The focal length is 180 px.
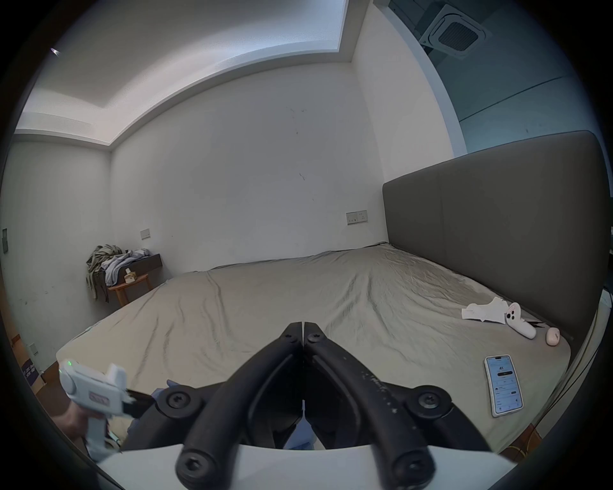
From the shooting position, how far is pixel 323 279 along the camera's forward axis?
0.935m

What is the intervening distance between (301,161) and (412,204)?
35.87 inches

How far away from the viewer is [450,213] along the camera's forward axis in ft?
2.054

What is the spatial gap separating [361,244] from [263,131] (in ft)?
4.266

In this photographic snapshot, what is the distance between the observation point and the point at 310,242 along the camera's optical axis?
1.506 metres

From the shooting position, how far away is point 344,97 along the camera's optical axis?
4.152 feet

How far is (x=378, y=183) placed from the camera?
1405 mm

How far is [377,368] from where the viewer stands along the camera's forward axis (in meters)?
0.325

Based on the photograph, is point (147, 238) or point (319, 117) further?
point (147, 238)

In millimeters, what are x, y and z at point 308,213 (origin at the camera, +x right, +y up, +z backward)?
(15, 263, -1462)

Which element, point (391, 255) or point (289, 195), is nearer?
point (391, 255)

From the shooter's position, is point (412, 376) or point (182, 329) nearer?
point (412, 376)

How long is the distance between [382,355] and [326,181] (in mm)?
1313

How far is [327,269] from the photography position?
1.078 metres

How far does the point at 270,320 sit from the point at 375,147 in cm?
152.1

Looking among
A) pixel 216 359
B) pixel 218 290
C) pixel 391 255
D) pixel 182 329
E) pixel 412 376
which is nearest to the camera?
pixel 412 376

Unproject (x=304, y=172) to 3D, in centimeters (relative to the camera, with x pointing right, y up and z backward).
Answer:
(-1.9, 59.9, -140.2)

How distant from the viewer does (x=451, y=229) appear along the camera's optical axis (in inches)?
24.99

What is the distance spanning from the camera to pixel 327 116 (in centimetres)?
130.7

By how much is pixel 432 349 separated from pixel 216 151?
74.20 inches

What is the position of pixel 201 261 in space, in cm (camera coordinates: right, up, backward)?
(-100.4, -15.6, -155.1)

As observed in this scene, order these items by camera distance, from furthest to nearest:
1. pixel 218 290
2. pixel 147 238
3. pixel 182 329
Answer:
pixel 147 238
pixel 218 290
pixel 182 329

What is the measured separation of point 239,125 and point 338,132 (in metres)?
0.881
